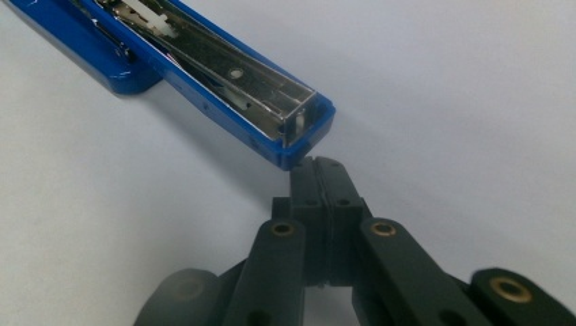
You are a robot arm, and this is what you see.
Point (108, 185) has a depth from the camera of 11.2 centimetres.
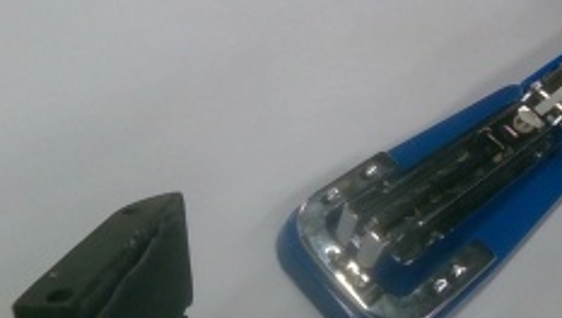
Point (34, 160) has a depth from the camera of 18.6 centimetres.
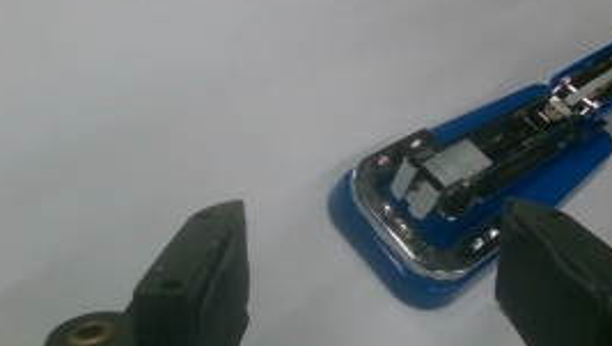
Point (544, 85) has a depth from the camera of 23.3 centimetres.
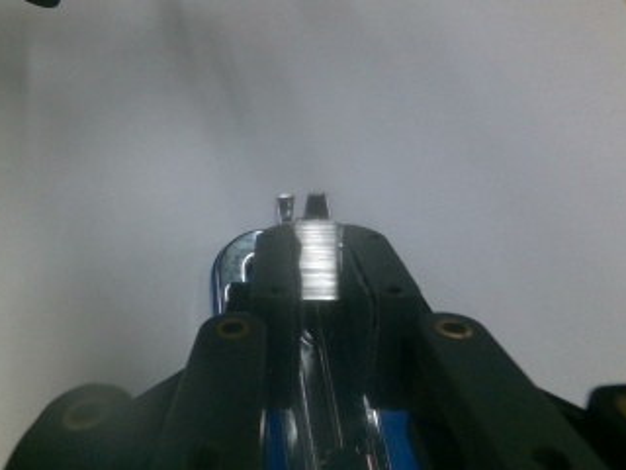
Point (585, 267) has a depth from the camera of 16.5 centimetres.
